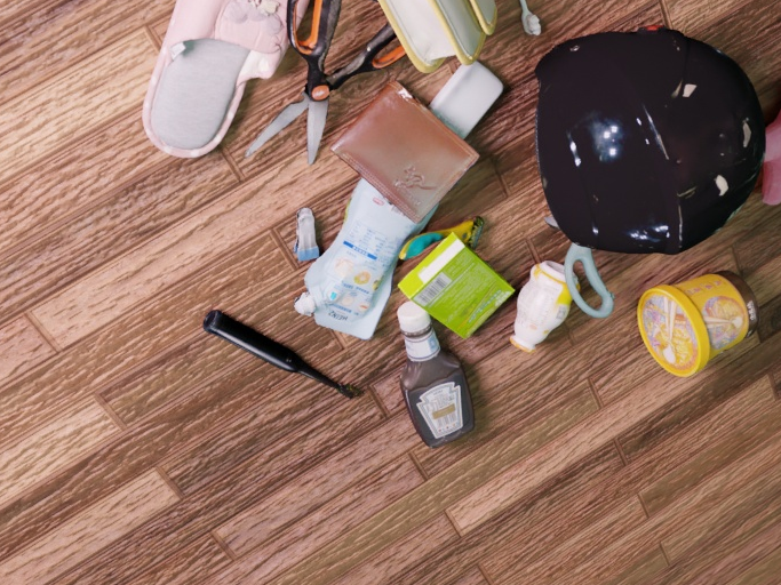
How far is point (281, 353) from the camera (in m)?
1.158
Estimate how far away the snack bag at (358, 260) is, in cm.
114.4
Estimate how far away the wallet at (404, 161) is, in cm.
108.3
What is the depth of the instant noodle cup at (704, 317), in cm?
133.9
